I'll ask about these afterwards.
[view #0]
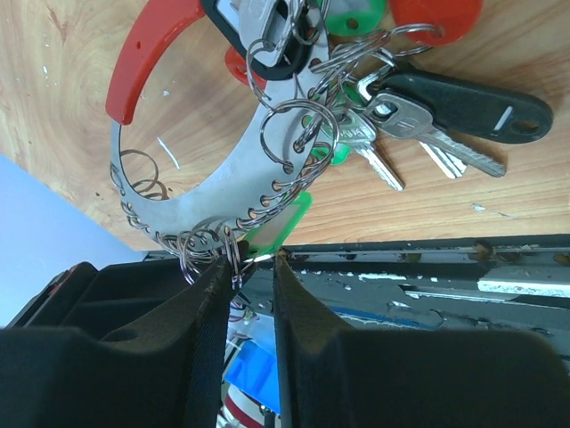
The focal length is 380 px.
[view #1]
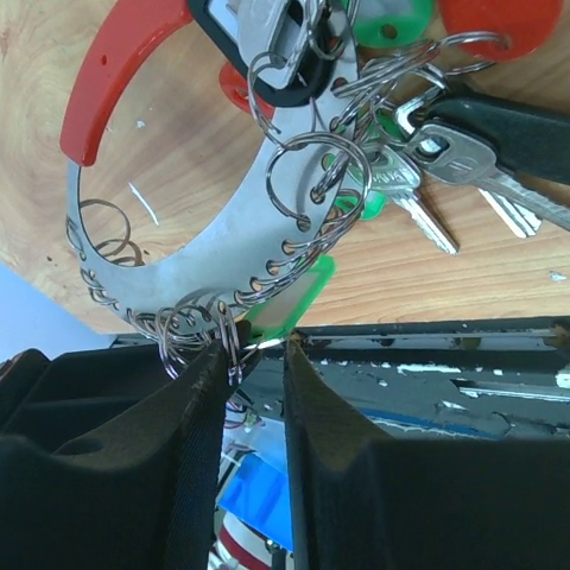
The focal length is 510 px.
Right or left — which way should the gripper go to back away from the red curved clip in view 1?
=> right
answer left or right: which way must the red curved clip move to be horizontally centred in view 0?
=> right
